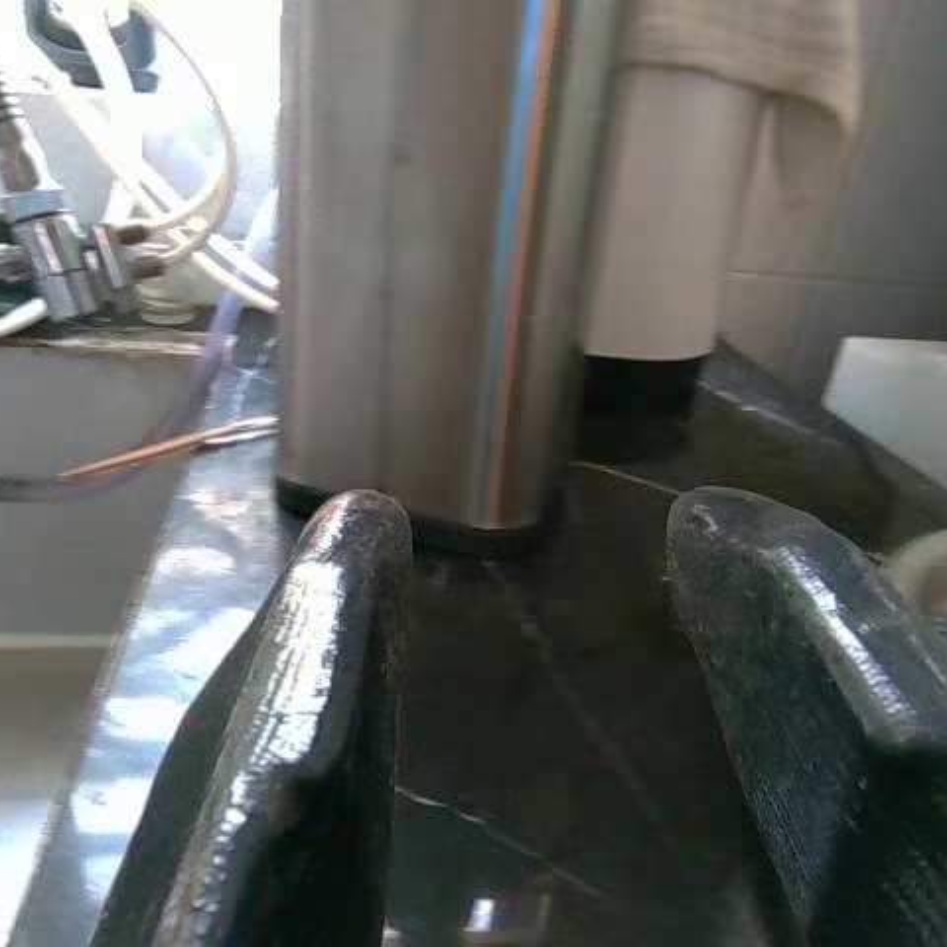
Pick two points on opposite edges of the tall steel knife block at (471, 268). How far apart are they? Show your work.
Real span: about 10.4 cm
Endpoints: (280, 265), (578, 271)
Apparent span = sqrt((578 - 280)^2 + (271 - 265)^2) = 298 px
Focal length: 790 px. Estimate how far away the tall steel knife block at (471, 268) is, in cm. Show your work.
Distance from the camera = focal length * real span / apparent span = 790 * 10.4 / 298 = 27.6 cm
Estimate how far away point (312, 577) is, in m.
0.072
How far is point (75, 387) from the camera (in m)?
0.482
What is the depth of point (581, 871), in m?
0.178
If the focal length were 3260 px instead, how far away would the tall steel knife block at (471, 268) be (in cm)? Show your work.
Distance from the camera = focal length * real span / apparent span = 3260 * 10.4 / 298 = 113.8 cm
